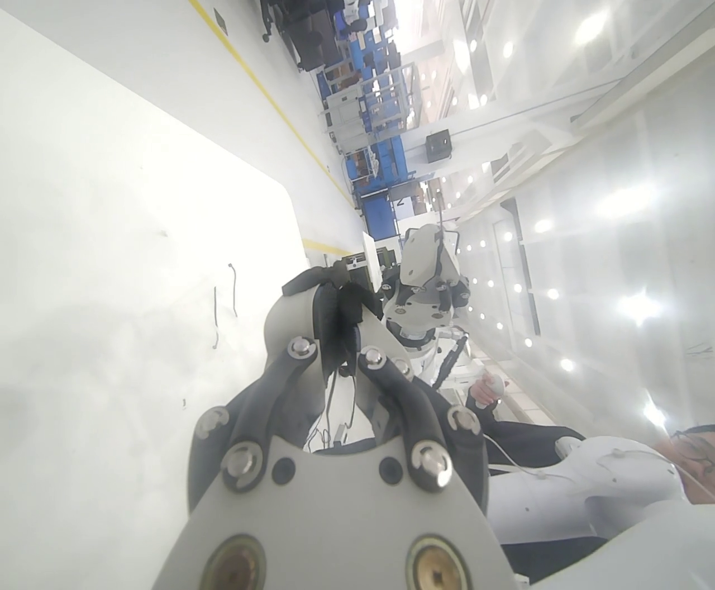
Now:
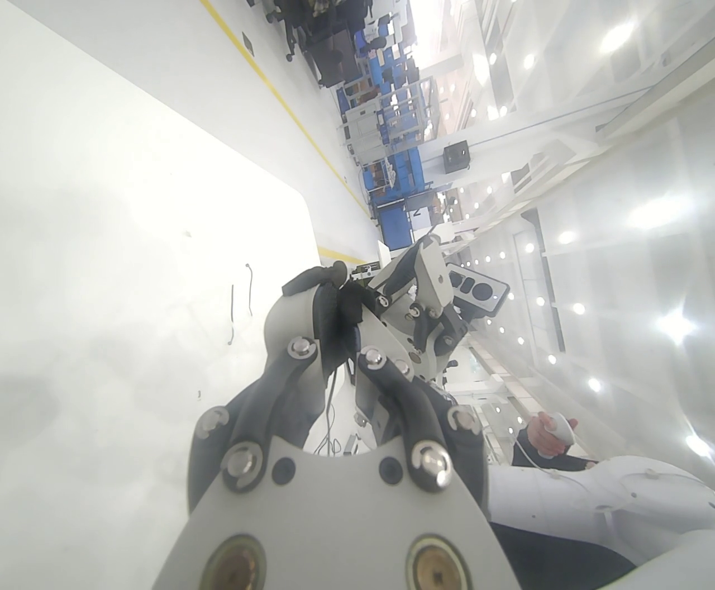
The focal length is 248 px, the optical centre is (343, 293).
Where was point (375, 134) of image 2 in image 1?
[357, 121]
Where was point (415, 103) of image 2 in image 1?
[397, 90]
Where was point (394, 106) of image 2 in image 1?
[376, 92]
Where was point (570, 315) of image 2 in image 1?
[545, 301]
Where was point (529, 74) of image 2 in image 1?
[508, 62]
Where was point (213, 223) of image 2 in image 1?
[191, 221]
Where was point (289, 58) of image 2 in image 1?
[266, 38]
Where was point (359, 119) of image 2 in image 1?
[341, 105]
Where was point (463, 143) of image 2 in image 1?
[445, 132]
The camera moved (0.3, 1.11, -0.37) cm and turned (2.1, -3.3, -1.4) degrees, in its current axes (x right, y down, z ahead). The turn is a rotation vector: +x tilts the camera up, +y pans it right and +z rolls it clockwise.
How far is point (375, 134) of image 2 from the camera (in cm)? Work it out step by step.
Match in image 1: (357, 121)
Lens distortion: small
Corrected for the turn = (357, 121) rotated by (-2.1, 3.3, 1.4) degrees = (375, 134)
Parallax in x = 375 - 375 = 0 px, too small to triangulate
Depth ≈ 465.9 cm
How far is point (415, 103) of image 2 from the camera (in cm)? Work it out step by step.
Match in image 1: (397, 90)
Lens distortion: small
Corrected for the turn = (397, 90) rotated by (-2.1, 3.3, 1.4) degrees = (415, 103)
Parallax in x = 415 - 415 = 0 px, too small to triangulate
Depth ≈ 445.0 cm
